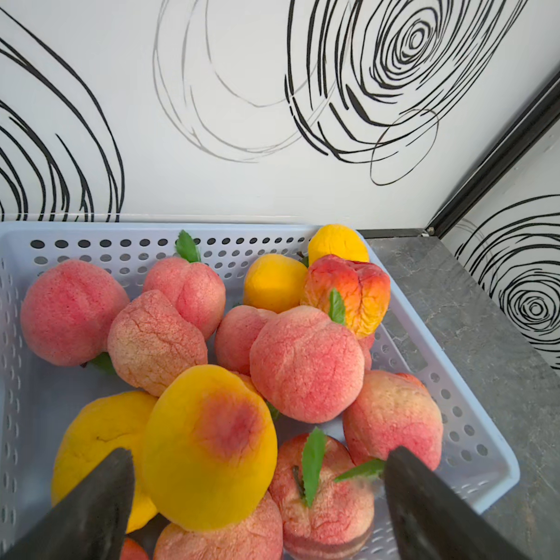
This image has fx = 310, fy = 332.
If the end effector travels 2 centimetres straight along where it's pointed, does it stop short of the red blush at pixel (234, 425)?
Yep
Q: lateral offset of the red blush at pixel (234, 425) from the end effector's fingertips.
Left: 1.1 centimetres
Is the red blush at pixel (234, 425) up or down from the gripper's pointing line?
Down
